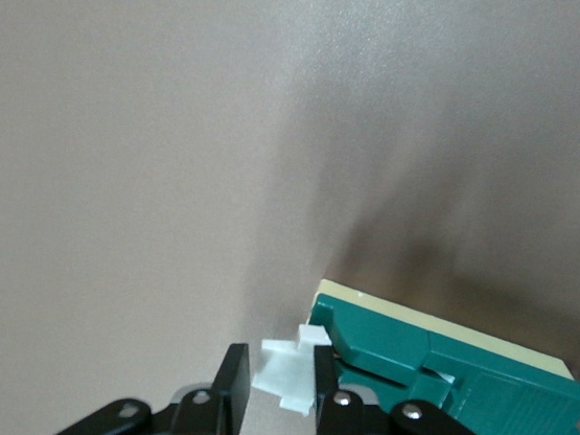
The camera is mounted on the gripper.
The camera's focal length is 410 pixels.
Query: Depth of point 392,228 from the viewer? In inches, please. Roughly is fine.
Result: ~7 in
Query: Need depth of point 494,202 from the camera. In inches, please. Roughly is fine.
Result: ~7 in
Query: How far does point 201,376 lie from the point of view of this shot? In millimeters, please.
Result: ~229 mm
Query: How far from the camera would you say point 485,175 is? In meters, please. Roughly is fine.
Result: ~0.17 m
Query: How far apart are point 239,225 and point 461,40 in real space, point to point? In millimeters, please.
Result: ~125 mm
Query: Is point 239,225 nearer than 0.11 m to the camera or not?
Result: Nope
